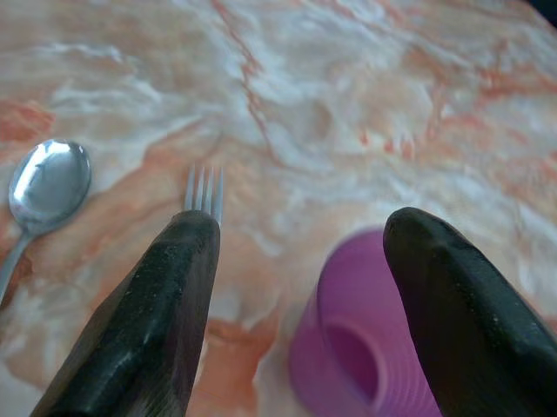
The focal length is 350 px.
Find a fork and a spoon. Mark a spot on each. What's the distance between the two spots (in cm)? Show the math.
Fork: at (205, 188), depth ≈ 24.2 cm
Spoon: at (49, 183), depth ≈ 20.1 cm
Difference across the image ≈ 8.2 cm
Depth difference = 24.2 − 20.1 = 4.1 cm
Straight-line distance = √(difference across the image² + depth difference²) = √(8.2² + 4.1²) = 9.2 cm
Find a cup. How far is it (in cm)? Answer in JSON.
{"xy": [347, 348], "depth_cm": 19.4}
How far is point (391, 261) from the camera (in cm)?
10.3
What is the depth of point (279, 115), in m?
0.312
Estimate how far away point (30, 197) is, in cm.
19.6
